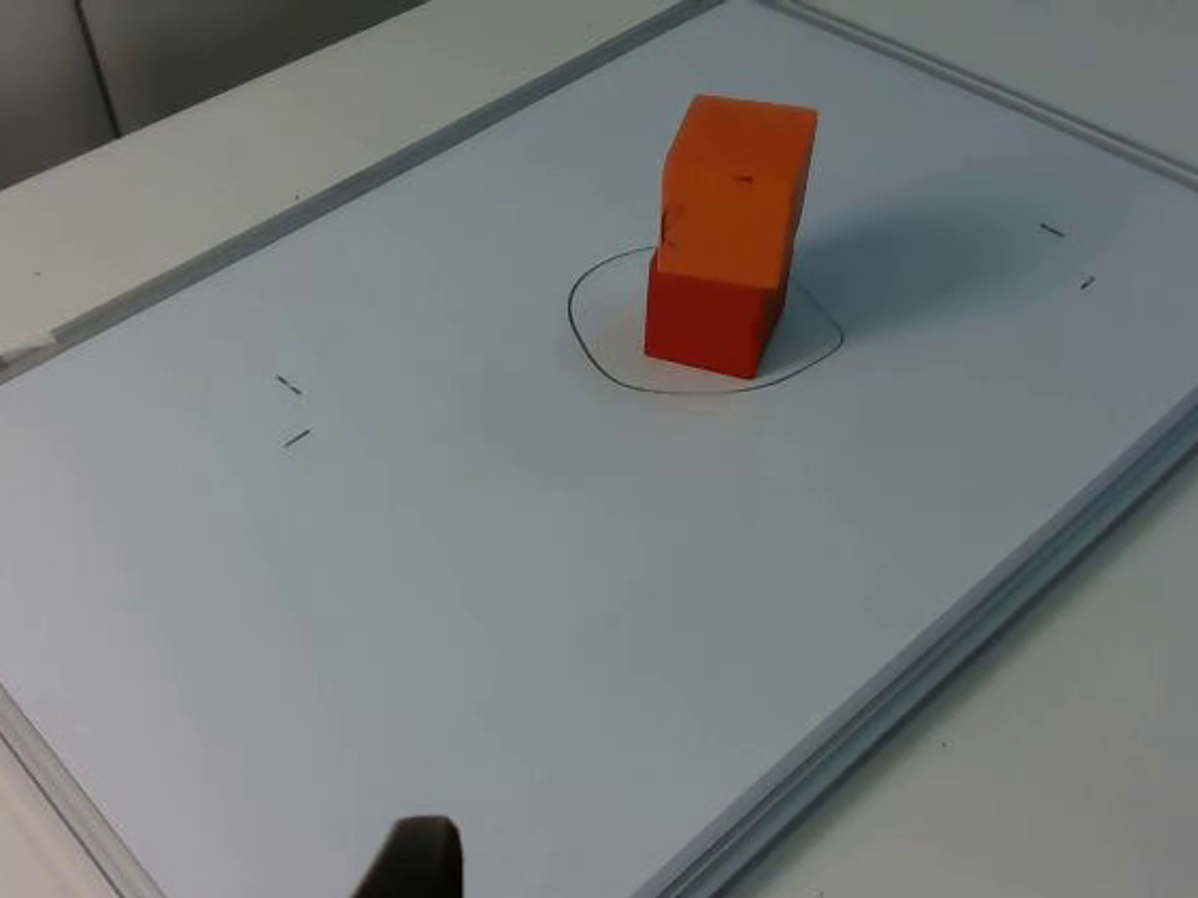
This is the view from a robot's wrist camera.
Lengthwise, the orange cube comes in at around 4.3 in.
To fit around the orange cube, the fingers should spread 2.0 in.
